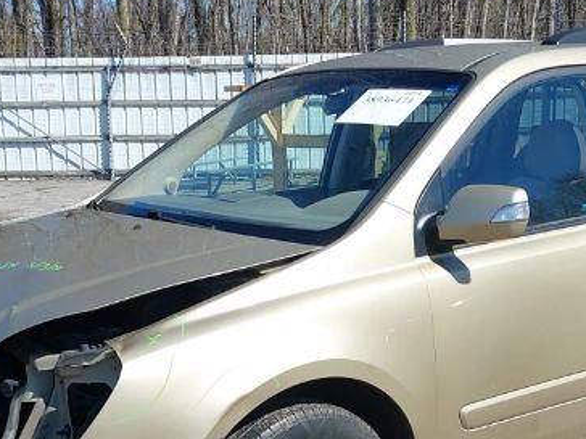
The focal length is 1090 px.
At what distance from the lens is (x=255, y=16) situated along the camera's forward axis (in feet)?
98.3

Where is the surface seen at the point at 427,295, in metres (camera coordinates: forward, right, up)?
(3.58, 0.44, -0.25)

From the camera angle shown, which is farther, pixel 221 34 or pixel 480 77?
pixel 221 34

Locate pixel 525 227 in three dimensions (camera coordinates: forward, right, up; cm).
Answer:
(381, 82, -3)

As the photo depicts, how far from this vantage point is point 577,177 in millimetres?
4164

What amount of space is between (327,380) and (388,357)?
0.72ft

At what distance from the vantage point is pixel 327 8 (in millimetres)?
33295

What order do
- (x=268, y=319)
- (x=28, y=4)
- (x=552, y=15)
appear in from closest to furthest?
(x=268, y=319) < (x=552, y=15) < (x=28, y=4)

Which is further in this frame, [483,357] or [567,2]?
[567,2]

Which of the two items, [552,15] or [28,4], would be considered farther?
[28,4]

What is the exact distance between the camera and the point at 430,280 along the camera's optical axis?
3611 mm

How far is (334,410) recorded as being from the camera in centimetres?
334

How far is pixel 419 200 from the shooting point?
3.70m

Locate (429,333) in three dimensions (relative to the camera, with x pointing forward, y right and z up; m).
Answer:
(3.56, 0.45, -0.38)

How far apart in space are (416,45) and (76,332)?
7.26 feet

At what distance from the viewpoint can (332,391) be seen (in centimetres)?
342

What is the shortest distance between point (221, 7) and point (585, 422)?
28.4 m

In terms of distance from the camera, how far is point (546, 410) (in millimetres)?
3946

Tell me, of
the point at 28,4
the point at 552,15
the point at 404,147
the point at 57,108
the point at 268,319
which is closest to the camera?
the point at 268,319

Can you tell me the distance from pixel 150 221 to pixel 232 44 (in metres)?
22.5

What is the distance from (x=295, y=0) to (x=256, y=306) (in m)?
32.0

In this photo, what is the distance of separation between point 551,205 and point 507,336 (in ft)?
1.89

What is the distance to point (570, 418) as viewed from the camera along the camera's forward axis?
13.3 ft
